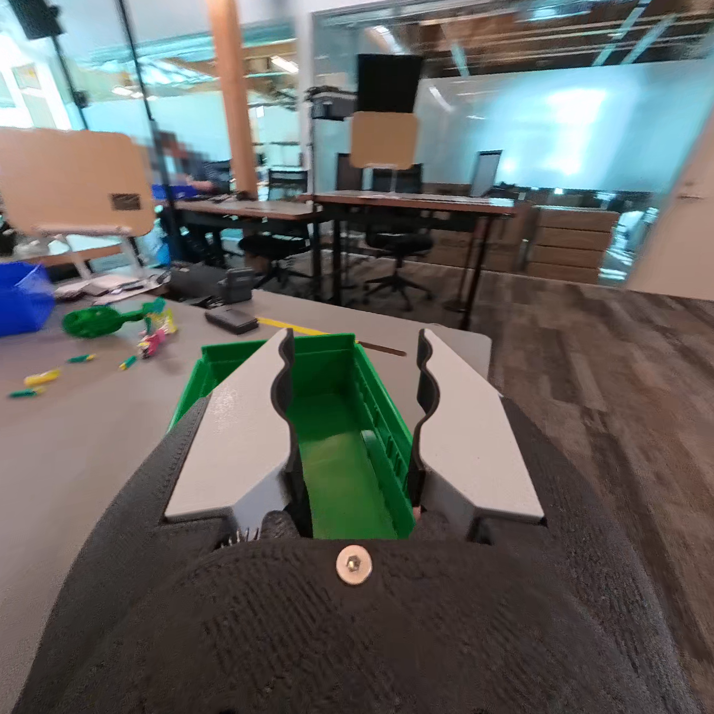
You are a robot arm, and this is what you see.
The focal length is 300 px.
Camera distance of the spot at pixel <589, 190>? 302 centimeters
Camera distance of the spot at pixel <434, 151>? 334 centimeters
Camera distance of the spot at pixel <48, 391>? 47 centimeters
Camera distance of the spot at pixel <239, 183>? 292 centimeters
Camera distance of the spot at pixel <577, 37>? 270 centimeters
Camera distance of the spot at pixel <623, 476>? 118 centimeters
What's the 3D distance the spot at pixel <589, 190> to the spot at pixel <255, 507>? 416 centimeters
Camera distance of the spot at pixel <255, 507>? 7 centimeters
